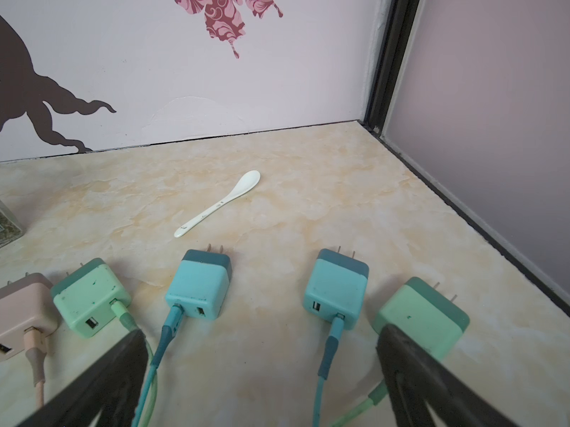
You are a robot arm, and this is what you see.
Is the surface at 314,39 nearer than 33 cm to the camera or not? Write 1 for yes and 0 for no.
0
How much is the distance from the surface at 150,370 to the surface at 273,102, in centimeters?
The surface at 150,370 and the surface at 273,102 are 42.2 cm apart.
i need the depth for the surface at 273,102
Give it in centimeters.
The distance from the camera to the surface at 273,102 is 44.8 cm.
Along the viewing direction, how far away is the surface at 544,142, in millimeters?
Relative to the camera, the surface at 544,142 sits at a depth of 266 mm.
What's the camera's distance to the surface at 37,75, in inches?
Seen from the camera, the surface at 37,75 lies at a depth of 13.1 in.
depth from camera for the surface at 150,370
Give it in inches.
From the viewpoint of this photo, the surface at 150,370 is 5.9 in away.
